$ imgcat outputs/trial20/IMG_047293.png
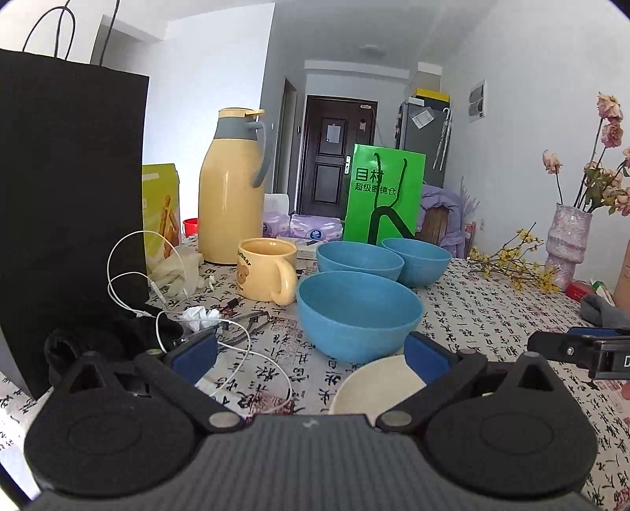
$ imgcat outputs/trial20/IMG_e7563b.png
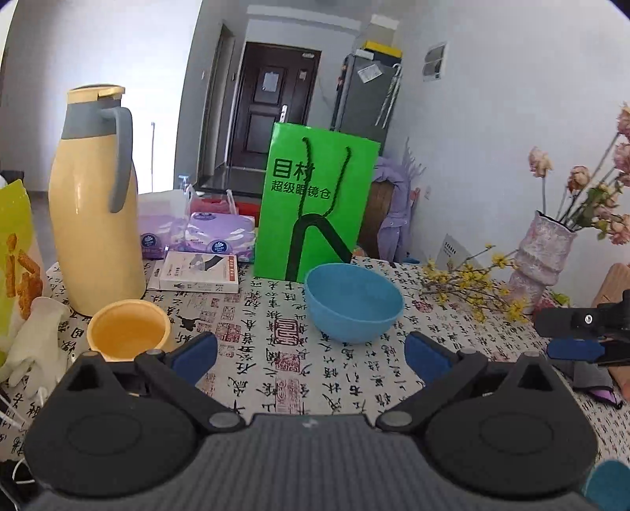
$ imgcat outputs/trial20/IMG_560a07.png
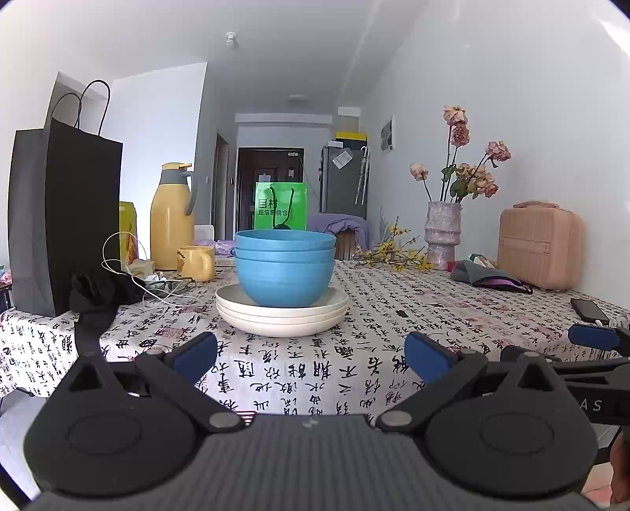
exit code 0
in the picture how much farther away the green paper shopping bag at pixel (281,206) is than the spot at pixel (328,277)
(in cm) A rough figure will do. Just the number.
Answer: 52
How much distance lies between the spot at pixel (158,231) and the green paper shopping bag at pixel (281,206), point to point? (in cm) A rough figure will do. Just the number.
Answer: 39
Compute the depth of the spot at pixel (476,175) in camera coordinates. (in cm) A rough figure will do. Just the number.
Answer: 87
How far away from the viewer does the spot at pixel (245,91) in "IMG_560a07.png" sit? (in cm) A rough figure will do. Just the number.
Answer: 351
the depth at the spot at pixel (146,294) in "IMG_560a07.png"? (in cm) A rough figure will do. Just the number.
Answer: 49
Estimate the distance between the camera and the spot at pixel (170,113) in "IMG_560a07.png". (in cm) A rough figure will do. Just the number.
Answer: 268
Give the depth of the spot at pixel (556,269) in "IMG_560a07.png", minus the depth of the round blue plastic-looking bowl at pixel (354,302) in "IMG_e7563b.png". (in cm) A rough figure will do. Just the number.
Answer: 12
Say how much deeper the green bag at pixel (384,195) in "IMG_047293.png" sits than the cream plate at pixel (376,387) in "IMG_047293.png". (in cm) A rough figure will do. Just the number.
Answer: 40
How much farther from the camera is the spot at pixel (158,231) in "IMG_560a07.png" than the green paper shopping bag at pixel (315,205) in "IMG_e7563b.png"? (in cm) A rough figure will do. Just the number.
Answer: 27
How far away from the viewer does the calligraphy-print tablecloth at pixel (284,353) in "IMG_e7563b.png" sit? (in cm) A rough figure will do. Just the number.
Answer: 37
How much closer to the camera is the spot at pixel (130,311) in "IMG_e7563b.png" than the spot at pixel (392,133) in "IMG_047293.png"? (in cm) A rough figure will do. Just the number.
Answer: 405
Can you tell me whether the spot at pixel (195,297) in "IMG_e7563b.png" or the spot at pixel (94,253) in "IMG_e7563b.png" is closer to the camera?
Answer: spot at pixel (94,253) in "IMG_e7563b.png"
